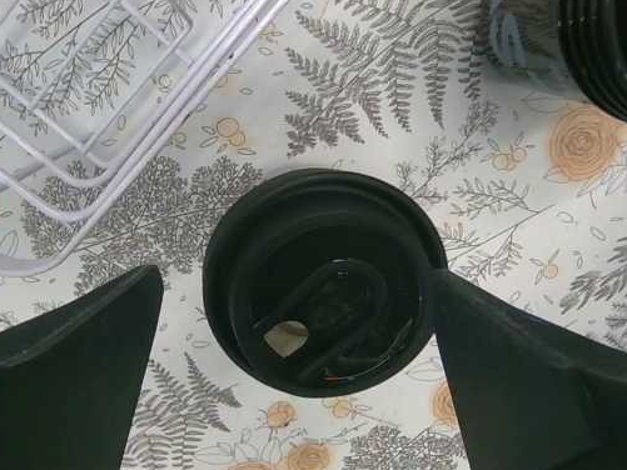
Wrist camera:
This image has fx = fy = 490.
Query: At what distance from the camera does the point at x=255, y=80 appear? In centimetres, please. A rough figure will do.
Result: 24 centimetres
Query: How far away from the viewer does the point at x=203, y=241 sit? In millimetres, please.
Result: 265 millimetres
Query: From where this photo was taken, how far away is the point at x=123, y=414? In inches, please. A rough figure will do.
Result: 5 inches
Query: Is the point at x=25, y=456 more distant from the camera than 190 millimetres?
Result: no
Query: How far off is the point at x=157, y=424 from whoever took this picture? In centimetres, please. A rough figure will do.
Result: 30 centimetres
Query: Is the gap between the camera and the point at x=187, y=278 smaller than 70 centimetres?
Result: yes
